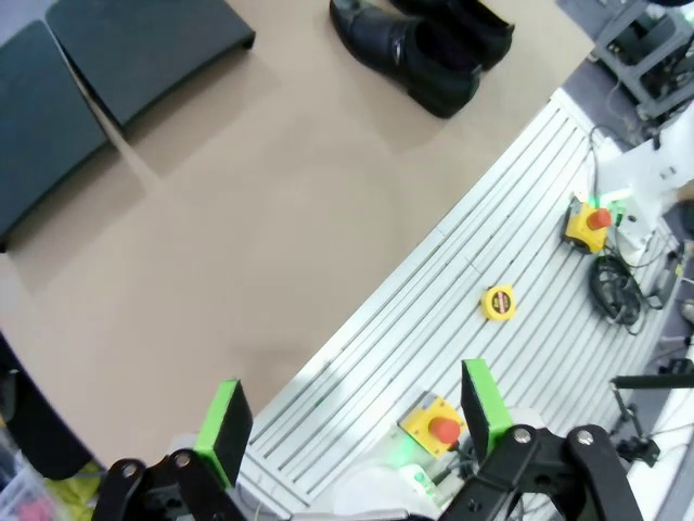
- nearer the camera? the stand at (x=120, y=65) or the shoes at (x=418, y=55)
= stand
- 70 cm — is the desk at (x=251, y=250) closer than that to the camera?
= yep
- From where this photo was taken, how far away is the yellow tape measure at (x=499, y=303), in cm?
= 65
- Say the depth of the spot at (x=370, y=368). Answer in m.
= 0.61
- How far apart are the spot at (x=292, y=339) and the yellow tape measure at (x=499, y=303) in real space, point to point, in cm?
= 38
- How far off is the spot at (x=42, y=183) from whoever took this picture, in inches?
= 14
